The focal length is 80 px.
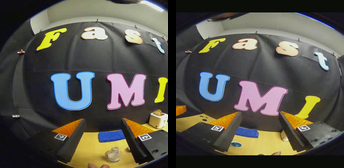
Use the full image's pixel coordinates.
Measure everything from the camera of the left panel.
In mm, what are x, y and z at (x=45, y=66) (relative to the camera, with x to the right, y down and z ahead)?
(-345, -164, 583)

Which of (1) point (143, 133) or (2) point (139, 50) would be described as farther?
(2) point (139, 50)

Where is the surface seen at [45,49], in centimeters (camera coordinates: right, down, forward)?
(-40.3, -36.8, 59.9)

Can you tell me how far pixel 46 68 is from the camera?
580 millimetres

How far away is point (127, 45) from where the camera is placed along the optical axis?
0.50 m

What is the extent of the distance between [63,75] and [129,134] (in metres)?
0.55

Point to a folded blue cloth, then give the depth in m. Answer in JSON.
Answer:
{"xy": [111, 136], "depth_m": 0.473}

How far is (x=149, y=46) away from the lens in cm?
45.7

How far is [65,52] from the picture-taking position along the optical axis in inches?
22.31

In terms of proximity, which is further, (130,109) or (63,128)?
(130,109)

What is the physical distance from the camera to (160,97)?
46.1 cm

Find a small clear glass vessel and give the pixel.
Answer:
[114,154]

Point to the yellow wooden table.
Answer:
[90, 149]

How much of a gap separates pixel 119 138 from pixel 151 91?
1.854ft

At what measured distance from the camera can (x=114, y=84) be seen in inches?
20.12

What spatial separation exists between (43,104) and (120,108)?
67.7 centimetres

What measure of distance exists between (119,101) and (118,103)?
19 millimetres

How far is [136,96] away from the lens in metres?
0.50

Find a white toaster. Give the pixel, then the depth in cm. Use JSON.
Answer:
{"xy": [158, 119], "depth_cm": 35.1}

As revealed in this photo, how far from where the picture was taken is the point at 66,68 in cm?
55.9

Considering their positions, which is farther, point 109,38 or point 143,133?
point 109,38
